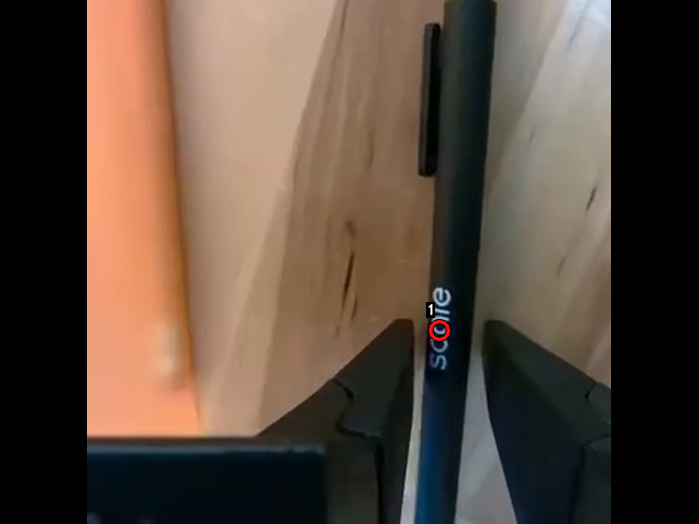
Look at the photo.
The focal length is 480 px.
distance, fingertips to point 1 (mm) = 14
